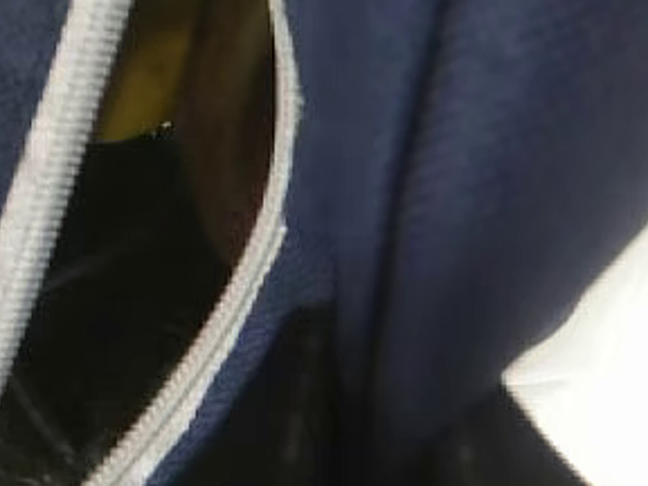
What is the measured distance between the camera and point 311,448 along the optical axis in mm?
90

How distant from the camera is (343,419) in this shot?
102 mm

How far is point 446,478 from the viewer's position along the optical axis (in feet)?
0.282

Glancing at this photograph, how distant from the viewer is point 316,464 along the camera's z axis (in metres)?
0.089
